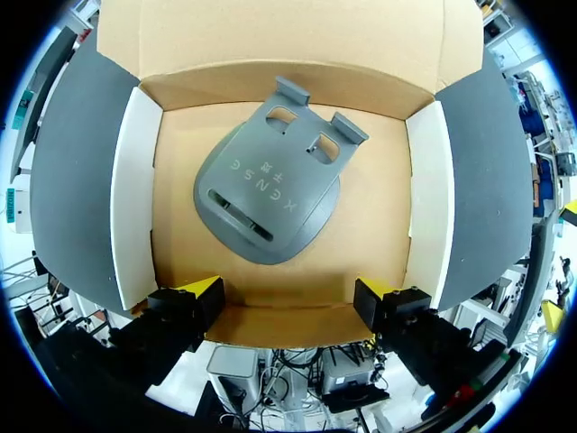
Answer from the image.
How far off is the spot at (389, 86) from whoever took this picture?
8.3 cm
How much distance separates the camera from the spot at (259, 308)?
11.3 cm
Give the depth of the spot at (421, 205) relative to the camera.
10.4 cm
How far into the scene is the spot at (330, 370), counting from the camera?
62.4 cm
